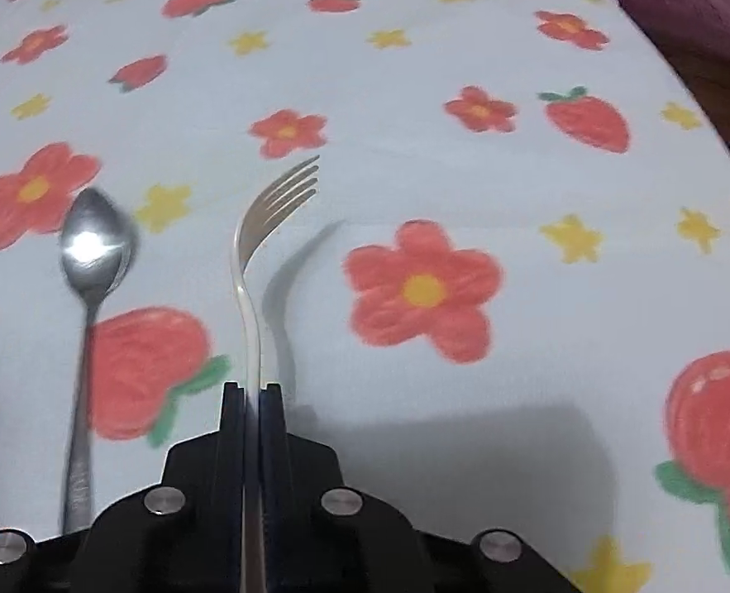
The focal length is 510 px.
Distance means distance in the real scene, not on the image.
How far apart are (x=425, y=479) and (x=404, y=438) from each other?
1.4 centimetres

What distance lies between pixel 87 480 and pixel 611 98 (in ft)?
0.992

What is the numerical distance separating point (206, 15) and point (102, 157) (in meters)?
0.148

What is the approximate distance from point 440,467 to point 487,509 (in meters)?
0.019

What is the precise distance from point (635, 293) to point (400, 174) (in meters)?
0.107

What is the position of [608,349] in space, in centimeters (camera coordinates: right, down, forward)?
(8.7, 1.9, 16.5)

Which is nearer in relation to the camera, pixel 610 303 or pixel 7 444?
pixel 7 444

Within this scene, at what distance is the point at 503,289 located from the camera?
0.579 ft

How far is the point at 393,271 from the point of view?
0.587 feet

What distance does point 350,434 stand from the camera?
14.6 centimetres

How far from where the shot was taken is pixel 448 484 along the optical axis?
139mm

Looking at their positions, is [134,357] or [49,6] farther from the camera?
[49,6]

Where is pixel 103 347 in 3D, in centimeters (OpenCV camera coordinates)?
(-8.8, 1.8, 15.6)

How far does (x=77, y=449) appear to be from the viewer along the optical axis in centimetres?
13.6

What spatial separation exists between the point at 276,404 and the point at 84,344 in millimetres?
90

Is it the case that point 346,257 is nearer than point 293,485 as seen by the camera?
No

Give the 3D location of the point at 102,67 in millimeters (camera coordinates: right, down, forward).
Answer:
(-153, -141, 257)

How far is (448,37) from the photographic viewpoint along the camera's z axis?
273 mm

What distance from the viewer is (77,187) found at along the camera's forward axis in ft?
0.653

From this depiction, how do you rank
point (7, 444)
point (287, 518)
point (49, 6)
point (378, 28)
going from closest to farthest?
point (287, 518) < point (7, 444) < point (378, 28) < point (49, 6)

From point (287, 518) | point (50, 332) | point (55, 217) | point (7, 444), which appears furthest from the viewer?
point (55, 217)

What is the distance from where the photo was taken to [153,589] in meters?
0.063

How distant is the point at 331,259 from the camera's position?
181 mm
